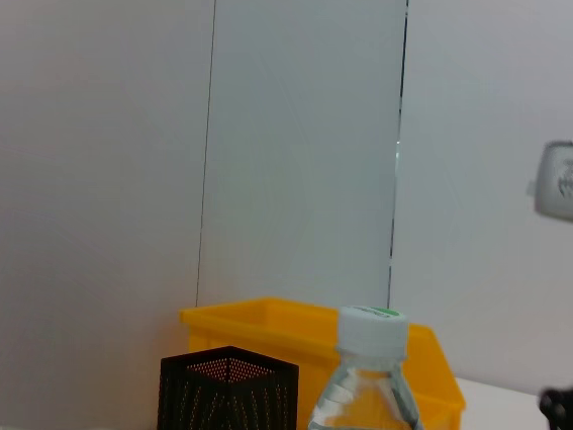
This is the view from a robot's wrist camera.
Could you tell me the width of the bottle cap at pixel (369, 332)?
Around 1.2 in, I'd say.
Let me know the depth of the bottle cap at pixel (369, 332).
The bottle cap at pixel (369, 332) sits about 10.8 in away.
